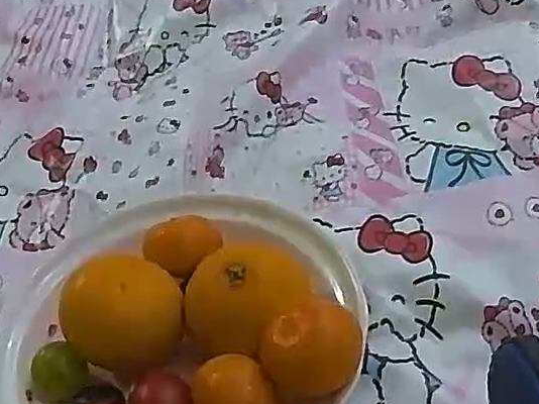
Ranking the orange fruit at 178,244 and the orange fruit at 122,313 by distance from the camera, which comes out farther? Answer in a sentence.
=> Seen from the camera, of the orange fruit at 178,244 and the orange fruit at 122,313 the further one is the orange fruit at 178,244.
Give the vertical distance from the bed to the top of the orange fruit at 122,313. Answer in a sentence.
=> Measured up from the bed, the highest point of the orange fruit at 122,313 is at 3.7 centimeters.
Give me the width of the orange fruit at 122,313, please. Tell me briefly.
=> The orange fruit at 122,313 measures 6.1 centimeters across.
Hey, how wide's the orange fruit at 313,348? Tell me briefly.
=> The width of the orange fruit at 313,348 is 4.3 centimeters.
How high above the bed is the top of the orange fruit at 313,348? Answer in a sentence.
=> Measured up from the bed, the highest point of the orange fruit at 313,348 is at 3.9 centimeters.
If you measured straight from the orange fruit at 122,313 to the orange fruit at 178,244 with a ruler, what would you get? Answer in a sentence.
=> The real-world distance between the orange fruit at 122,313 and the orange fruit at 178,244 is approximately 5.8 centimeters.
